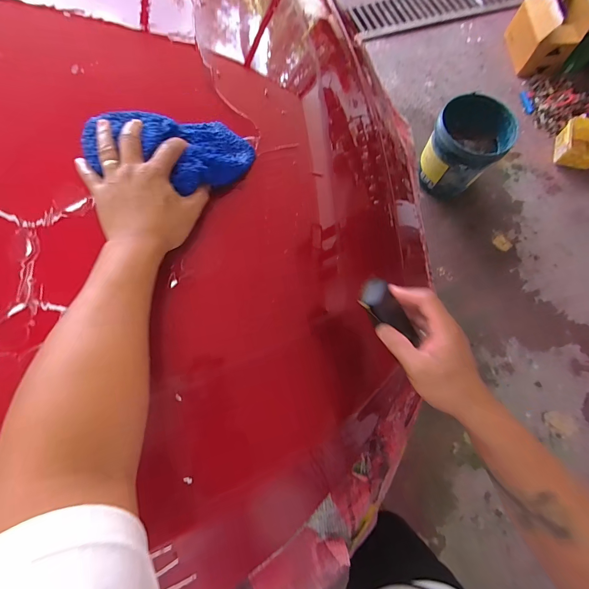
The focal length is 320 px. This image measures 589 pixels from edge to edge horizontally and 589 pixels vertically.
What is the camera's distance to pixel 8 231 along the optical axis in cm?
38.2

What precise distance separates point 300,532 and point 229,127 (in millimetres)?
588

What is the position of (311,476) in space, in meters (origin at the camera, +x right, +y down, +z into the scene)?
(0.030, 0.329, 0.574)

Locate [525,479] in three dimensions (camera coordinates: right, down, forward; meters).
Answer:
(0.234, 0.187, 0.320)

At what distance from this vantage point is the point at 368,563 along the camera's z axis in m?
0.763

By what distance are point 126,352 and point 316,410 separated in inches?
16.87

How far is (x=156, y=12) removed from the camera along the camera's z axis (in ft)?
5.794

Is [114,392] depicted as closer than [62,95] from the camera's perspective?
Yes

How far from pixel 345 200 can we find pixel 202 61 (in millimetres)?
437

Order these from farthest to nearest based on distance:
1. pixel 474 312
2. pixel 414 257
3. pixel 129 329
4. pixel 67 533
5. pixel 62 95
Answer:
pixel 474 312, pixel 414 257, pixel 62 95, pixel 129 329, pixel 67 533

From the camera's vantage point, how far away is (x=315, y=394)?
24.80 inches

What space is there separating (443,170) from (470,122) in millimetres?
311

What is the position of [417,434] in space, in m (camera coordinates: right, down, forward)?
(0.488, 0.553, 1.256)

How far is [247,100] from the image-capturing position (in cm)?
52.1

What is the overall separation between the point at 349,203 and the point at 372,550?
85.4 centimetres

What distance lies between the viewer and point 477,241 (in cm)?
152.6

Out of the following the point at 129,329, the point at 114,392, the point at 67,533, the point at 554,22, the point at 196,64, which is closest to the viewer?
the point at 67,533

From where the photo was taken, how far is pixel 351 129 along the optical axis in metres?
0.861

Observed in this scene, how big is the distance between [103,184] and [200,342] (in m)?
0.380

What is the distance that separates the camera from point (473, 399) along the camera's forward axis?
1.084ft

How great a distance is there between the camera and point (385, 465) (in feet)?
1.570

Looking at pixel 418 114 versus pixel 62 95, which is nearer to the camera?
pixel 62 95

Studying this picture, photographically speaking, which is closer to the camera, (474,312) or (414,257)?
(414,257)
